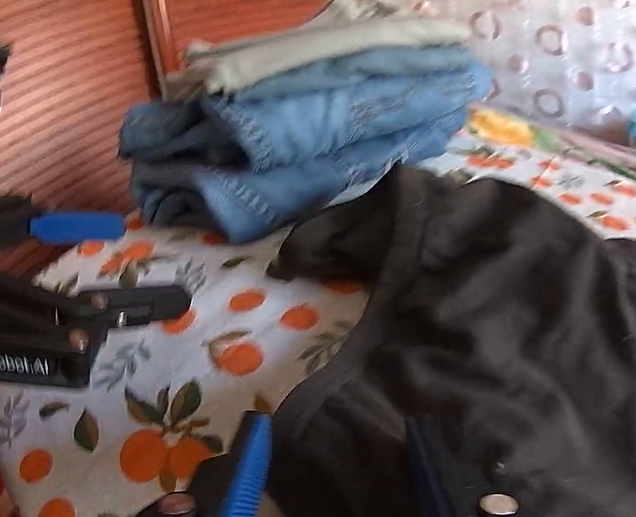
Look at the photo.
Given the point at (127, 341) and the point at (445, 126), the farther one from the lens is the point at (445, 126).
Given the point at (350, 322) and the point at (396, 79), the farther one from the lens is the point at (396, 79).
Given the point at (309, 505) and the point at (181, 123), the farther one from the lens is the point at (181, 123).
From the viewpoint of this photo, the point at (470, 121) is 1196 mm away.
